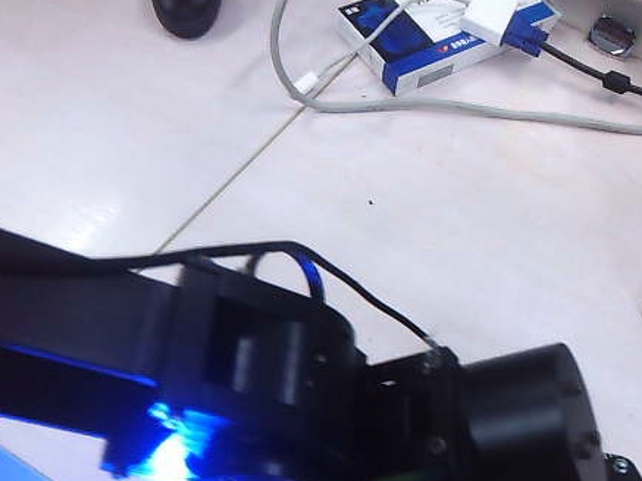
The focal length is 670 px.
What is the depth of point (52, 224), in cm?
47.6
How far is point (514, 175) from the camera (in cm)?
55.8
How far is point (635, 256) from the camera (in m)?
0.53
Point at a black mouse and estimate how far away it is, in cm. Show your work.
Pixel: (185, 18)
Opposite edges: (154, 10), (218, 10)
Size in pixels = 218 - 154 = 64 px
True size ≈ 5.2 cm
Distance = focal length · true size / size in pixels = 670 · 5.2 / 64 = 54.4 cm
